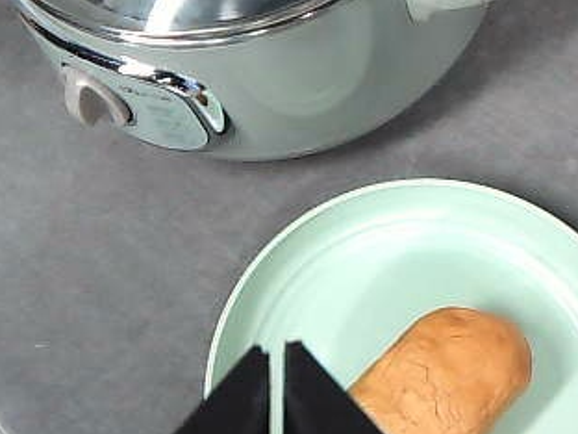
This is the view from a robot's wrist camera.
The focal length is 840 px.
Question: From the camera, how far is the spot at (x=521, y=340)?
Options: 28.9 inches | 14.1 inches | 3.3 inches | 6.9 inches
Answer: 14.1 inches

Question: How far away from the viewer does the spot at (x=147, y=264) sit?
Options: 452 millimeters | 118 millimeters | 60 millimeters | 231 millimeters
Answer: 452 millimeters

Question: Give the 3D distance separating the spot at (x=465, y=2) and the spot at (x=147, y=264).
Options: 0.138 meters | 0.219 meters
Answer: 0.219 meters

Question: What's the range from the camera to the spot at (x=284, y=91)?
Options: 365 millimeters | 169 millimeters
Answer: 365 millimeters

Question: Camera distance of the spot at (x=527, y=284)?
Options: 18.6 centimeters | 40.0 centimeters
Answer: 40.0 centimeters

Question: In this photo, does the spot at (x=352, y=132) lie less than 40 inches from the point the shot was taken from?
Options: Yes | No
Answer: Yes

